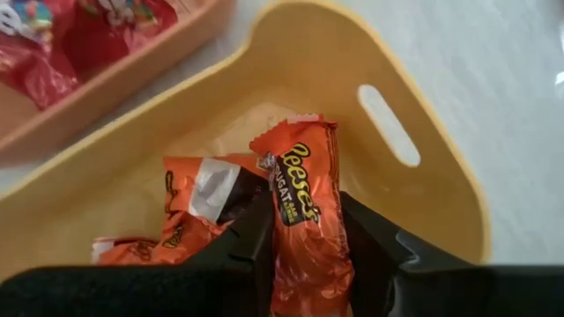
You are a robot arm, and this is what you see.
Find the depth of the orange candy near 303,190. (Unit: cm)
8.9

Which one is more distant from the lens: the spot at pixel 479,147 or the yellow tray near 387,79?
spot at pixel 479,147

Where along the depth axis is the spot at pixel 114,53, counting from the camera? (Unit: cm)
12.6

The spot at pixel 389,237 — depth? (Unit: cm)
7.1

In this picture, how far from the camera is the spot at pixel 320,246? (Unit: cm)
8.2

